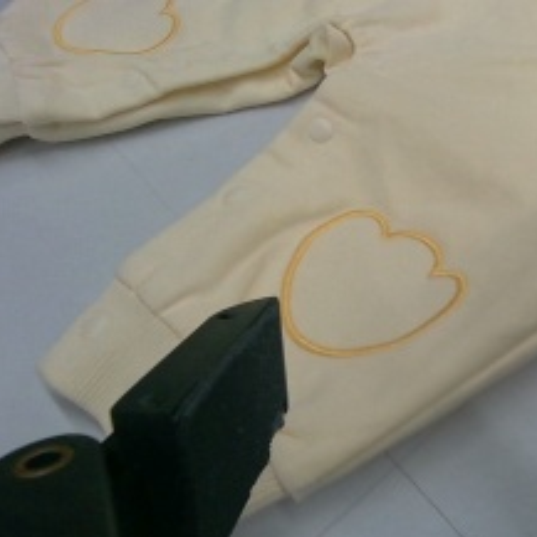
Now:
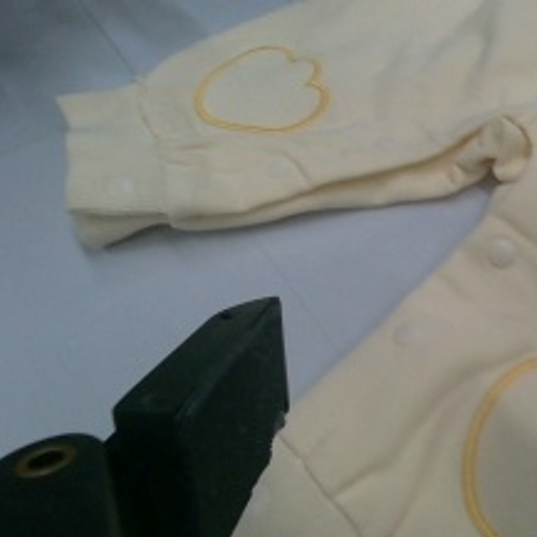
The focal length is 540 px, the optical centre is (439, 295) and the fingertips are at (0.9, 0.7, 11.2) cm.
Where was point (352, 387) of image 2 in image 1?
[183, 236]
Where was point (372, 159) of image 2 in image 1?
[216, 68]
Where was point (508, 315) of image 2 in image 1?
[325, 178]
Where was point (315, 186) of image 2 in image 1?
[164, 93]
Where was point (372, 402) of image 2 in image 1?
[200, 247]
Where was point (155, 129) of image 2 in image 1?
[11, 53]
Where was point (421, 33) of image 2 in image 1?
out of view
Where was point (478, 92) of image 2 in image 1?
[316, 10]
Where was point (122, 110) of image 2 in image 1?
out of view
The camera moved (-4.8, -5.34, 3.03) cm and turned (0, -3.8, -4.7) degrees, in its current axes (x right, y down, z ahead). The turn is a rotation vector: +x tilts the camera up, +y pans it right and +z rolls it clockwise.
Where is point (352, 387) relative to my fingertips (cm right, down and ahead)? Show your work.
In image 1: (183, 236)
Lens distortion: small
Corrected for the turn = (183, 236) rotated by (0, 3.8, 4.7) degrees = (231, 219)
Parallax in y = 219 - 387 = -168 px
Pixels from centre = 219 - 295 = -76 px
Depth = (focal length * move down - pixels from centre * move ahead) / parallax = (540 * (-5.34) - (-76) * 3.03) / (-168) = (-2883.6 - (-230.28)) / (-168) = -2653.32 / (-168) = 15.8 cm
Right of the camera = (x - centre x) * depth / focal length = (352 - 439) * 15.8 / 540 = -2.5 cm
Down from the camera = (y - centre y) * depth / focal length = (387 - 295) * 15.8 / 540 = 2.7 cm
Offset = (right, down, depth) - fingertips = (-2.5, 2.7, 15.8) - (0.9, 0.7, 11.2) = (-3.4, 2.0, 4.6) cm
Between the fingers? no
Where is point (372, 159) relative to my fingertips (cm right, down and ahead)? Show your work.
In image 1: (216, 68)
Lens distortion: small
Corrected for the turn = (216, 68) rotated by (0, 3.8, 4.7) degrees = (275, 58)
Parallax in y = 58 - 159 = -101 px
Pixels from centre = 58 - 295 = -237 px
Depth = (focal length * move down - pixels from centre * move ahead) / parallax = (540 * (-5.34) - (-237) * 3.03) / (-101) = (-2883.6 - (-718.11)) / (-101) = -2165.49 / (-101) = 21.4 cm
Right of the camera = (x - centre x) * depth / focal length = (372 - 439) * 21.4 / 540 = -2.7 cm
Down from the camera = (y - centre y) * depth / focal length = (159 - 295) * 21.4 / 540 = -5.4 cm
Offset = (right, down, depth) - fingertips = (-2.7, -5.4, 21.4) - (0.9, 0.7, 11.2) = (-3.6, -6.1, 10.2) cm
Between the fingers? no
